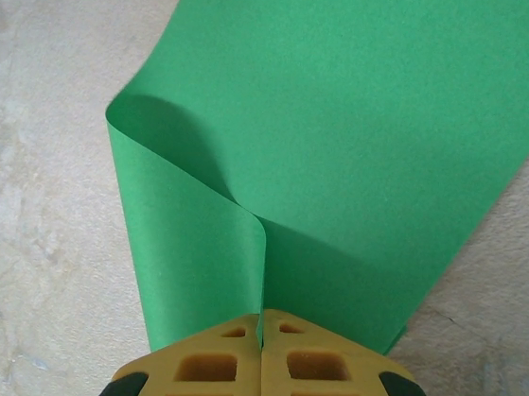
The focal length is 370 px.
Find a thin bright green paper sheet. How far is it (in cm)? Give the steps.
Position in the image: (319, 129)
Endpoints: (115, 161), (521, 161)
Size in pixels = 521 - 115 = 406 px
Real size ≈ 10.7 cm
Depth = focal length · real size / size in pixels = 370 · 10.7 / 406 = 9.8 cm
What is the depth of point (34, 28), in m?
0.140
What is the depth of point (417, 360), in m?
0.080
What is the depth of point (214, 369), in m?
0.073
